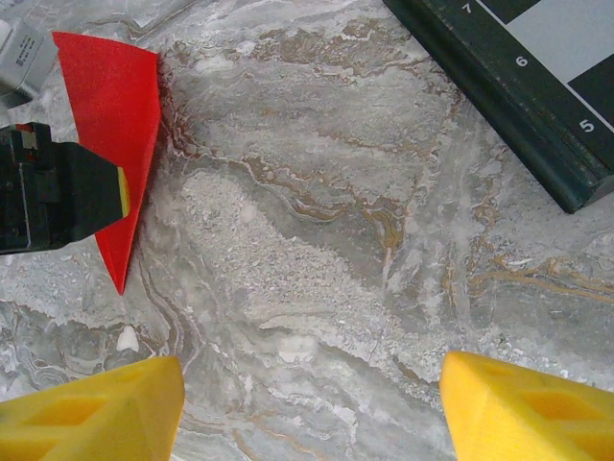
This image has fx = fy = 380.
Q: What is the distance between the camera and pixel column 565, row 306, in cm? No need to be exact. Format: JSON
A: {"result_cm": 17}
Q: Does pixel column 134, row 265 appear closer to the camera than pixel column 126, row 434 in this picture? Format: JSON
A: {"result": false}
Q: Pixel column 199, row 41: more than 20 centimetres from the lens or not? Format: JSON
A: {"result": true}
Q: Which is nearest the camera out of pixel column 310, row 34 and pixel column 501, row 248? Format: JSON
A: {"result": "pixel column 501, row 248"}
